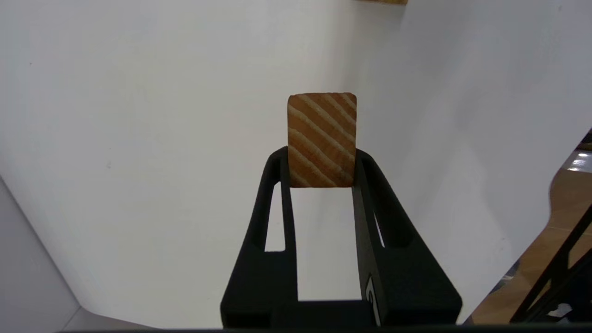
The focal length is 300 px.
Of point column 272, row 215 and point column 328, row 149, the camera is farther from point column 272, row 215.
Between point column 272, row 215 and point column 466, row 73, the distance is 8.8 inches.
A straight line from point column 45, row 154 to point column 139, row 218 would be 4.8 inches long.
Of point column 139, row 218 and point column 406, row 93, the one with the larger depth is point column 139, row 218.
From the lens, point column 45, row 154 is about 13.0 inches away.
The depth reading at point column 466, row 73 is 8.3 inches.
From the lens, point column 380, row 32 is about 8.1 inches away.
